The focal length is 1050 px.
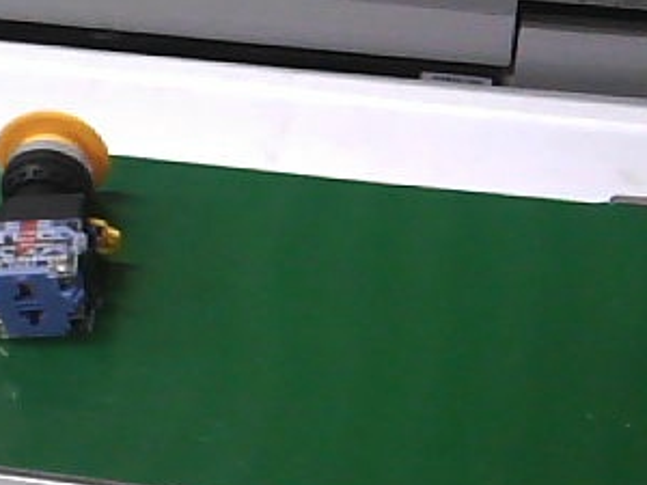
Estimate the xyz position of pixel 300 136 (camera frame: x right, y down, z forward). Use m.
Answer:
(-0.011, -0.051, 0.519)

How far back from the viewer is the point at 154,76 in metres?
0.559

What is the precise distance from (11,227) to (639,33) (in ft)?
1.037

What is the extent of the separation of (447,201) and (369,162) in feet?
0.414

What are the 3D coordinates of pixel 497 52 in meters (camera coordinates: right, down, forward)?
(0.087, -0.094, 0.532)

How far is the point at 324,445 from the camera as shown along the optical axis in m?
0.303

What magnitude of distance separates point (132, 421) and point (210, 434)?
2.4cm

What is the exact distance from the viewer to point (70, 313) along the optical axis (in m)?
0.331

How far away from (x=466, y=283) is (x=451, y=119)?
7.45 inches

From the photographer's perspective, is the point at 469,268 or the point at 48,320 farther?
the point at 469,268

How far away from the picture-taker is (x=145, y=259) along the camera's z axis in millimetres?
365

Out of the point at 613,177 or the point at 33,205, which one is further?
the point at 613,177

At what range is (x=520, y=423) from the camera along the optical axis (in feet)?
1.001

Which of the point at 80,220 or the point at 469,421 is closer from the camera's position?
the point at 469,421

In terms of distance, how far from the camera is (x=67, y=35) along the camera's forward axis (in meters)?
0.582

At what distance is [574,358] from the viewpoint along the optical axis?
1.059 ft

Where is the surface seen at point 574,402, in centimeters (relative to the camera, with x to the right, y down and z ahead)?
(7.5, 4.7, 30.9)

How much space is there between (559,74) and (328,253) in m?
0.221

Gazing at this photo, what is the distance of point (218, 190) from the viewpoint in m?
0.391

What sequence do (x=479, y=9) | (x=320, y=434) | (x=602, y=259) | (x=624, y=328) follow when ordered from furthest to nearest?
(x=479, y=9)
(x=602, y=259)
(x=624, y=328)
(x=320, y=434)

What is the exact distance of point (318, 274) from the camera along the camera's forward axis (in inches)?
14.02

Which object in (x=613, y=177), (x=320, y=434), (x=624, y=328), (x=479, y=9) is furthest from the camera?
(x=479, y=9)

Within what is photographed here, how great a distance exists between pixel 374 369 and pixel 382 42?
261 millimetres
